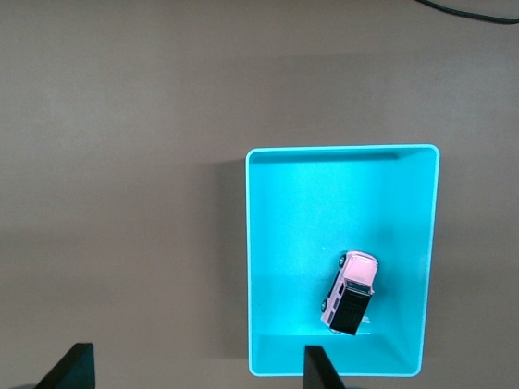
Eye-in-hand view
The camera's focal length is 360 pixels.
* **Up/down to aim the jaws at the teal bin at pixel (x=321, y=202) (camera frame):** up
* **Euclidean distance to the pink jeep toy from fingertips:** 430 mm
* **fingertip plane to the teal bin:** 405 mm
* **the teal bin offset left or right of the jaws:** right by 164 mm
